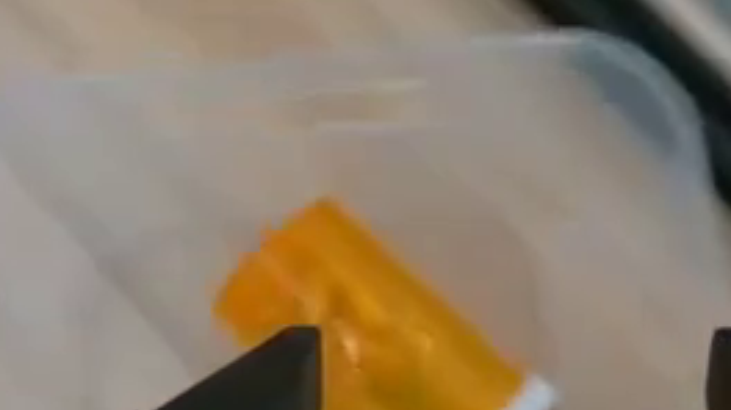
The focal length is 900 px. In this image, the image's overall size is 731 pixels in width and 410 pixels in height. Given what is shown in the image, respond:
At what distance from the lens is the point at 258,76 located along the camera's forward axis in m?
0.252

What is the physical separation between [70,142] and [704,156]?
17.4cm

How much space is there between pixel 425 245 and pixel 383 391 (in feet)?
0.214

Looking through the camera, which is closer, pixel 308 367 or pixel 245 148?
pixel 308 367

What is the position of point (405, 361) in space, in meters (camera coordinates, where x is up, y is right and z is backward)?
(-0.032, 0.009, -0.184)

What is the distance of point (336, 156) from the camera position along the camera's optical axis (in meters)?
0.247

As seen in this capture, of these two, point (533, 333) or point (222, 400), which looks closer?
point (222, 400)

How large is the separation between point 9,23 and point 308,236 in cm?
11.6

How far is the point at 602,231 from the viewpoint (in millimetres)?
245

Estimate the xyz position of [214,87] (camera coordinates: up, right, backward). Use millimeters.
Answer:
(32, -41, -251)

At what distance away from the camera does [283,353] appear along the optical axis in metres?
0.096

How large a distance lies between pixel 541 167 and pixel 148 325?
0.113 m

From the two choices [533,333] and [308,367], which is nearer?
[308,367]

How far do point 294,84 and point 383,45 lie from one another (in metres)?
0.028

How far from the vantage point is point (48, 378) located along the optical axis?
228mm

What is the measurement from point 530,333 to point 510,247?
0.078 feet

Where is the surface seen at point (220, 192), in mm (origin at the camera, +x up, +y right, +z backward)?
(3, -38, -243)

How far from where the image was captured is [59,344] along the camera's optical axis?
0.231 meters

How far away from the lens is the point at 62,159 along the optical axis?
24.3 cm

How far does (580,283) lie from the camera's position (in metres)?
0.241

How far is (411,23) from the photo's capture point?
259 millimetres
